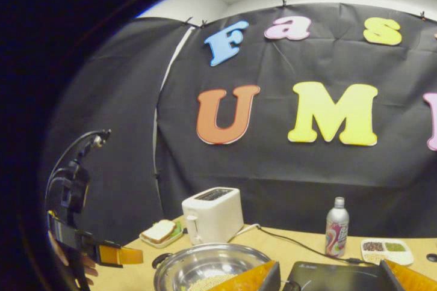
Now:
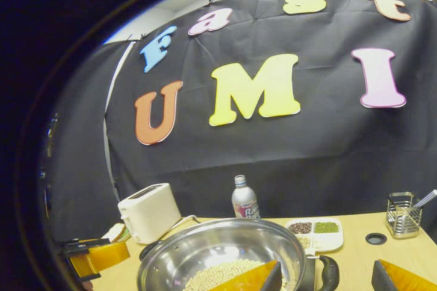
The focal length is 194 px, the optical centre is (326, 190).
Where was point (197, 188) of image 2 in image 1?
[262, 198]
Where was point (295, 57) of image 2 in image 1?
[375, 90]
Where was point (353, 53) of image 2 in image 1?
[424, 97]
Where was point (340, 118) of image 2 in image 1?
[409, 156]
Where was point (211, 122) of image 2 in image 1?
[290, 137]
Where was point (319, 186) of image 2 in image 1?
[381, 211]
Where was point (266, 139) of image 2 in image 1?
[342, 163]
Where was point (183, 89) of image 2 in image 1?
[260, 96]
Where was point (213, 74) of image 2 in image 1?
[295, 88]
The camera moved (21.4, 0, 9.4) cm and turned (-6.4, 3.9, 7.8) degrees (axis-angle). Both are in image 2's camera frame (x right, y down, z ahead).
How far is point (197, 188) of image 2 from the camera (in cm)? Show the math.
In image 1: (262, 198)
Lens distortion: too large to triangulate
Depth ~ 68.9 cm
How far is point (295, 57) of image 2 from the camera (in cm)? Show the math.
In image 1: (375, 90)
Lens distortion: too large to triangulate
Depth ~ 57.4 cm
